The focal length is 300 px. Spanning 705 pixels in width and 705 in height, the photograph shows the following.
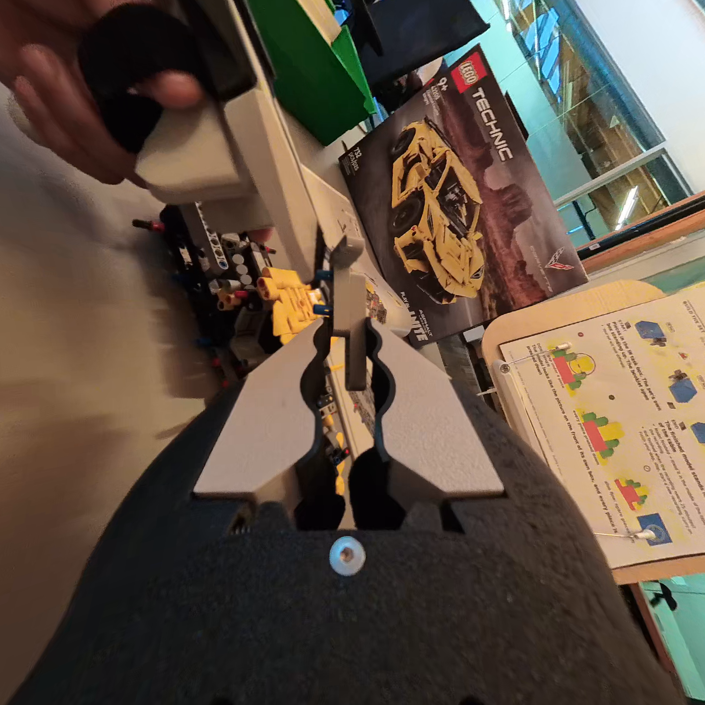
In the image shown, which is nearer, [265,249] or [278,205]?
[278,205]

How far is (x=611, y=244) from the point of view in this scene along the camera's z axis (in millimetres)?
1228

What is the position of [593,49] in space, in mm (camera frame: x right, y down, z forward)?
(2651, -3328, 3248)

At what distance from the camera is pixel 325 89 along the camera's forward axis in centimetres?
43.3

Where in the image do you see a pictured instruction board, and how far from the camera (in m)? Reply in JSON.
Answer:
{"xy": [610, 419], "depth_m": 0.369}

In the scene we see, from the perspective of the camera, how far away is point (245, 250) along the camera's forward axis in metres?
0.221

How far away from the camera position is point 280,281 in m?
0.197

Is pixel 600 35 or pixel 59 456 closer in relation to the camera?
pixel 59 456

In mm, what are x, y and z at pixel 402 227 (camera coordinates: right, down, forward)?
(86, -213, 505)

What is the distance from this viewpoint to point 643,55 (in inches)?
114.82

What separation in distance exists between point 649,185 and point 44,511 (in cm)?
476.6

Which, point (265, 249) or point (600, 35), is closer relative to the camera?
point (265, 249)

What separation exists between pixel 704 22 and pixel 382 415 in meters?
5.064

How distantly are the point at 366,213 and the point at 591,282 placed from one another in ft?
11.728

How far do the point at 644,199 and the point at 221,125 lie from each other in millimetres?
4754

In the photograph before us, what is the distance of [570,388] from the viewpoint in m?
0.385

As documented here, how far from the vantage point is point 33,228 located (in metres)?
0.155

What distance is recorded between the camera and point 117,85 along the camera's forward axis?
0.337 feet
